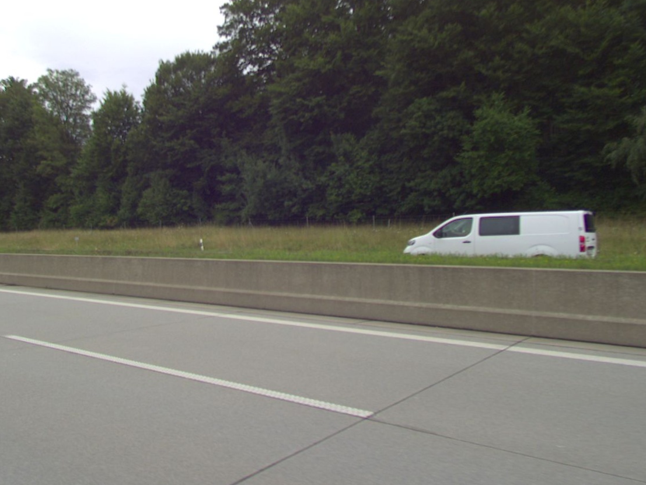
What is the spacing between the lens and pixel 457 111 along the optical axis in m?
41.1

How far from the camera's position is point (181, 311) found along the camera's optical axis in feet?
36.8

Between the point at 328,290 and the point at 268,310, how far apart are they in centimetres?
136

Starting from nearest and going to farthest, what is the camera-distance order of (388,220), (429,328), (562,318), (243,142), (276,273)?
(562,318) → (429,328) → (276,273) → (388,220) → (243,142)

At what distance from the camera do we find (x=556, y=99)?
40.2 meters

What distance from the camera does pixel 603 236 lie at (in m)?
16.1

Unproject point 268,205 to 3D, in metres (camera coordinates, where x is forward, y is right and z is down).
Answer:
(50.78, -4.80, -3.14)

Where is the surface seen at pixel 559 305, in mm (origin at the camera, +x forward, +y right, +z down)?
(8922, 3254, 850)

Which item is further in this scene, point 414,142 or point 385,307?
point 414,142

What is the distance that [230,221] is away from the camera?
57374mm

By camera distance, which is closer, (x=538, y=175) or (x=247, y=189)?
(x=538, y=175)

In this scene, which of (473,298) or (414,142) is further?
(414,142)

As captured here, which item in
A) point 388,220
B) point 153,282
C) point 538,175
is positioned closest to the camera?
point 153,282

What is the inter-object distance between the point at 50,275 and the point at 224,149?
142 feet

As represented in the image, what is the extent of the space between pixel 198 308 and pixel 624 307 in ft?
23.7

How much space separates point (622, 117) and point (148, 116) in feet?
157

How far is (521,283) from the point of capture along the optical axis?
9231mm

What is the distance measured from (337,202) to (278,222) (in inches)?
342

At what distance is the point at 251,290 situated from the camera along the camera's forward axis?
12.0 metres

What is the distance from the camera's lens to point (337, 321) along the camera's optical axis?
10.1 meters

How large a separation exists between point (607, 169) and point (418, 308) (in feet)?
113

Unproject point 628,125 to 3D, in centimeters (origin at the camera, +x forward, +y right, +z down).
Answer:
(3658, 1711, -648)

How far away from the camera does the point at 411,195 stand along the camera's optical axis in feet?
142
